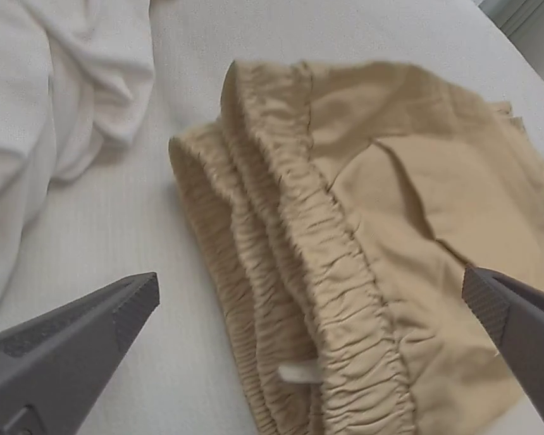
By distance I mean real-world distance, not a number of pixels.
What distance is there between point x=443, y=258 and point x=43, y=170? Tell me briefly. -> The distance of point x=443, y=258 from point x=43, y=170 is about 155 millimetres.
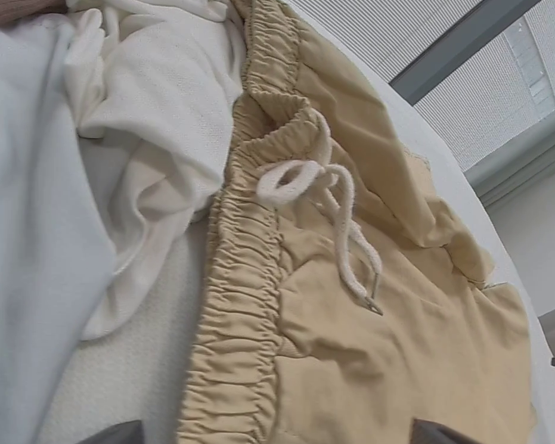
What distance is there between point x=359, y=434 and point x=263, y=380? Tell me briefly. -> The distance of point x=359, y=434 from point x=263, y=380 is about 56 millimetres.
